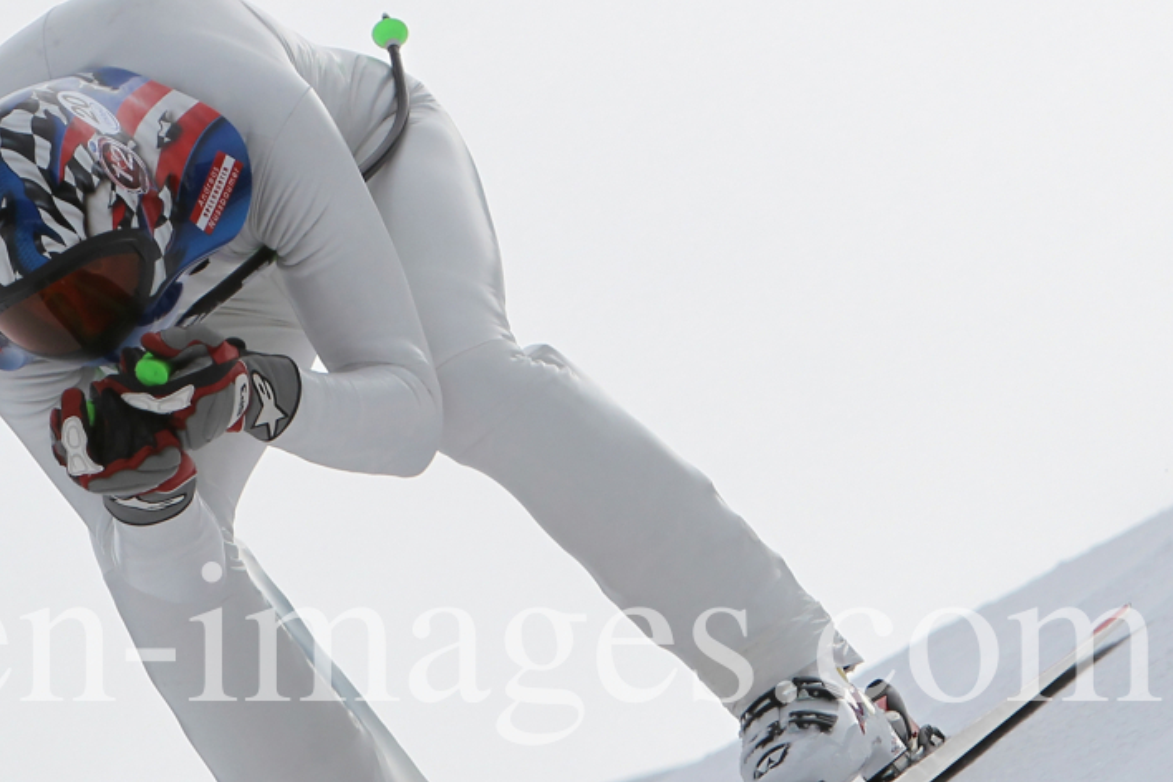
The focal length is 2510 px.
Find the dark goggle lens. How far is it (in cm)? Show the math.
Position in the image: (78, 310)
Edges: (10, 340), (141, 280)
Size in the image = √((141 − 10)² + (340 − 280)²) = 144 px
Physical size ≈ 12.3 cm
Depth = focal length × physical size / size in the image = 2510 × 12.3 / 144 = 214.4 cm
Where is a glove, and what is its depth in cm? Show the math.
Position in the image: (211, 386)
Edges: (120, 368), (299, 401)
Size in the image = √((299 − 120)² + (401 − 368)²) = 182 px
Physical size ≈ 14.8 cm
Depth = focal length × physical size / size in the image = 2510 × 14.8 / 182 = 204.1 cm
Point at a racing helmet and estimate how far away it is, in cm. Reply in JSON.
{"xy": [85, 211], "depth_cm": 210.3}
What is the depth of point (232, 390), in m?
2.05
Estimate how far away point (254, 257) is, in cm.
233.8
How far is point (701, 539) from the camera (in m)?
2.42
